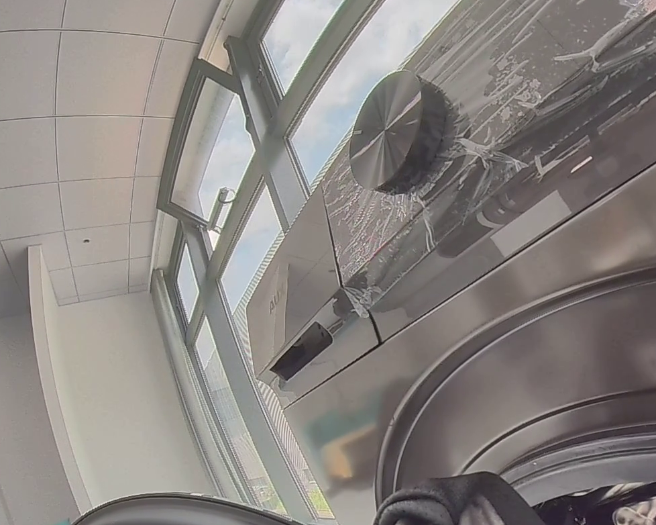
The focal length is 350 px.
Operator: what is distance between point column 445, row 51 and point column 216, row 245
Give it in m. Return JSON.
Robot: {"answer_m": 2.724}
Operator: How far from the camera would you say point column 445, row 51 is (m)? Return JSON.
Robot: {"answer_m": 0.148}
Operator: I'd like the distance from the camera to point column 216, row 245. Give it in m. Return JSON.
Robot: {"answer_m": 2.722}
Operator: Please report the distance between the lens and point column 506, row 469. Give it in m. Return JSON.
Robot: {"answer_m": 0.144}
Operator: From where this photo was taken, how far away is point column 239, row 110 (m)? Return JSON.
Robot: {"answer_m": 2.241}
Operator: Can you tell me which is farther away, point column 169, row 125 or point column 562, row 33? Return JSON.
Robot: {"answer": "point column 169, row 125"}
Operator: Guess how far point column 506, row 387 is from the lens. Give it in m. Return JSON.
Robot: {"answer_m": 0.143}
